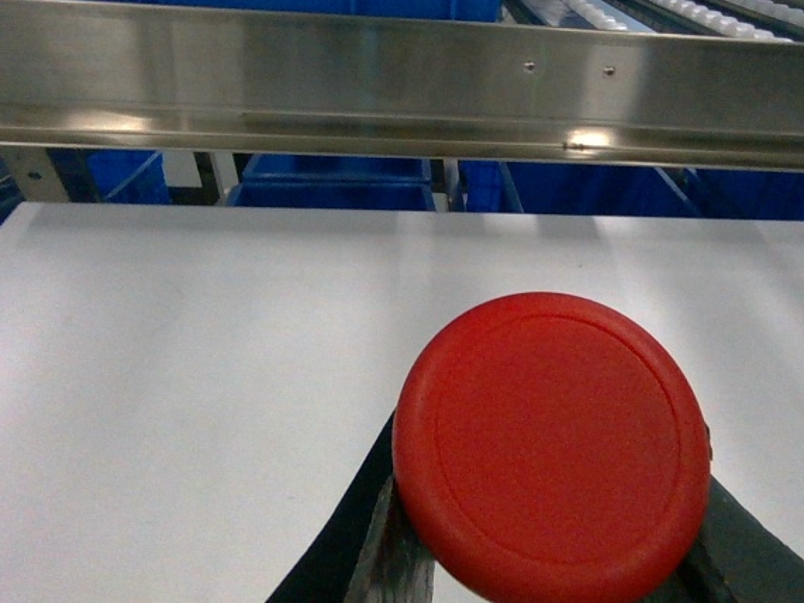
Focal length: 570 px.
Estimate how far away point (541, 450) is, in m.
0.065
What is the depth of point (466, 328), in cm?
7.2
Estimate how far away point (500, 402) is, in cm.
6.8
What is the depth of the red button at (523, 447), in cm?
6.7
